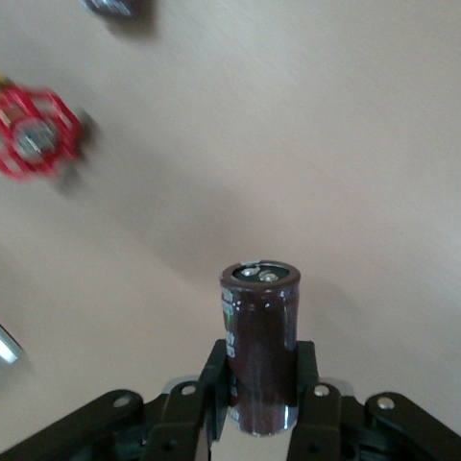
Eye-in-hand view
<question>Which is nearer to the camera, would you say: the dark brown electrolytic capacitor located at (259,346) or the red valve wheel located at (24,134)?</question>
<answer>The dark brown electrolytic capacitor</answer>
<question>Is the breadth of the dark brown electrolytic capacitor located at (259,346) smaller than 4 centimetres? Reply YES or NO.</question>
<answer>YES</answer>
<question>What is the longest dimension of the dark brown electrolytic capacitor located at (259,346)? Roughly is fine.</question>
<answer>7 centimetres</answer>
